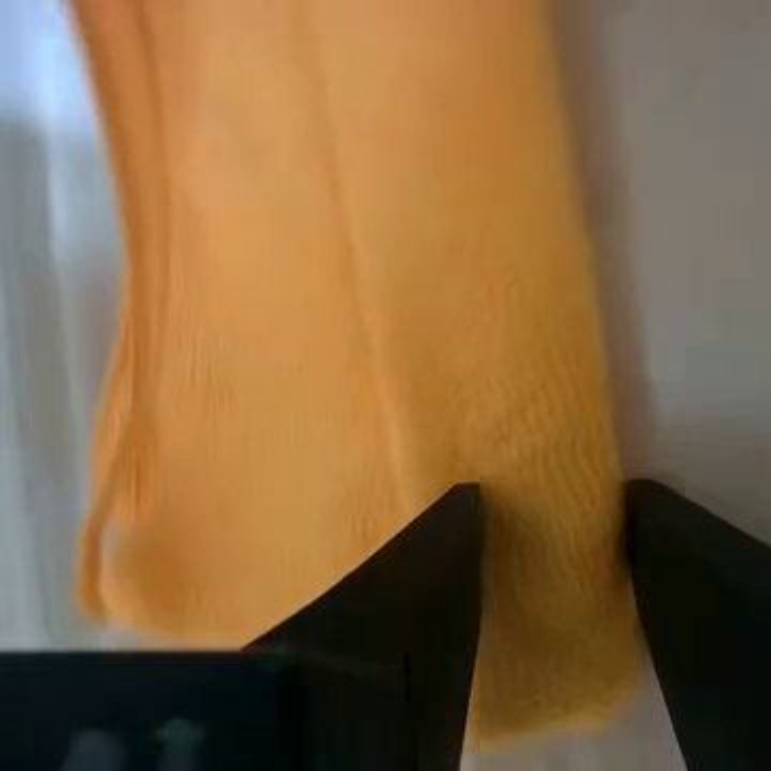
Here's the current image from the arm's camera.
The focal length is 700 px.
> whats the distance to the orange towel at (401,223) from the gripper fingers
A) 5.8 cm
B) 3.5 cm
A
